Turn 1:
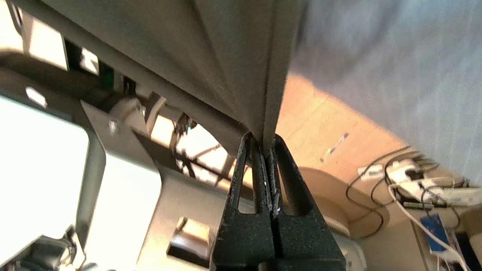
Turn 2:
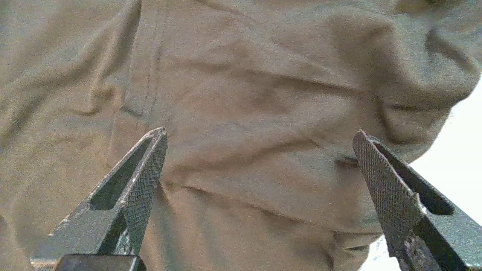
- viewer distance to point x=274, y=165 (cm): 14
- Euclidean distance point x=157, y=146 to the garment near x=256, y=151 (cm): 6
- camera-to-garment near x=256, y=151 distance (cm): 14
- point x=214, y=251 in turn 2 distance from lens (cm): 15
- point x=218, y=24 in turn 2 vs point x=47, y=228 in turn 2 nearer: point x=218, y=24 in turn 2
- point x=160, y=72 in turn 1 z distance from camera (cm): 21
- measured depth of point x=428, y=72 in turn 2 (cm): 12
